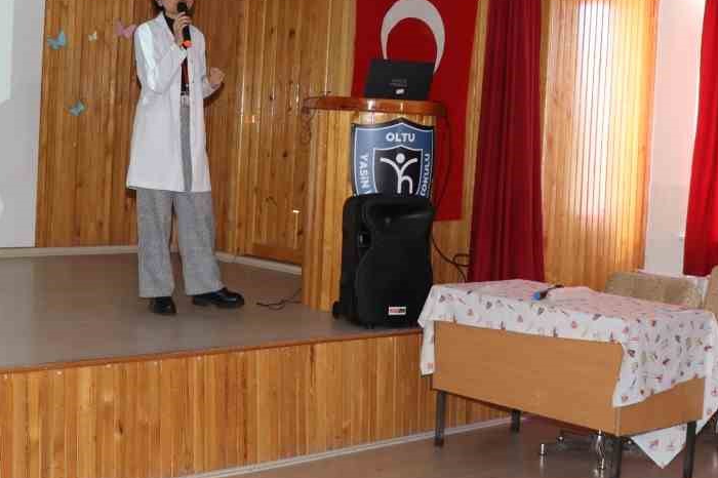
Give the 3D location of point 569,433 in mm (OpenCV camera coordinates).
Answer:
(1037, 956, 6578)

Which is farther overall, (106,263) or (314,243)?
(106,263)

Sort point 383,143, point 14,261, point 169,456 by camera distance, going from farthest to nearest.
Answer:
point 14,261 → point 383,143 → point 169,456

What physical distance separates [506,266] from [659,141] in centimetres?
144

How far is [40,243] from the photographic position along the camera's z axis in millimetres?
8974

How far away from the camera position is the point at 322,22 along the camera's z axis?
9035 mm

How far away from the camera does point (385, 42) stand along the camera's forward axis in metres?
8.23

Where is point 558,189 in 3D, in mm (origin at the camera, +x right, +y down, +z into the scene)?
(1064, -265, 7129)

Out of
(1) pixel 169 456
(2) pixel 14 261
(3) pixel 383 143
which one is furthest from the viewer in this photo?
(2) pixel 14 261

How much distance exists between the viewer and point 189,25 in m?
6.50

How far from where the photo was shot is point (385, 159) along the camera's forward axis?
6585 mm

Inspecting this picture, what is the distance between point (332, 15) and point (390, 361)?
3200mm

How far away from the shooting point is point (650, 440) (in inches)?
230

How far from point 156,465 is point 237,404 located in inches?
17.5

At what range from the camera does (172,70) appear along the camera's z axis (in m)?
6.44

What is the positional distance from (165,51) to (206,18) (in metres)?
3.35

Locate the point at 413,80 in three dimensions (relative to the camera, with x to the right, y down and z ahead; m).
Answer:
(0.28, -0.81, 6.82)

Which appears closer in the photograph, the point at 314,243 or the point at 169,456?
the point at 169,456

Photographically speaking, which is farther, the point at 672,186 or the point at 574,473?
the point at 672,186

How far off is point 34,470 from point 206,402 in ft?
2.59

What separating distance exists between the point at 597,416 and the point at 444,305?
977 millimetres

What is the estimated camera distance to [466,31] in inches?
296

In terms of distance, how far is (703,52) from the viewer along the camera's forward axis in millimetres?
7366
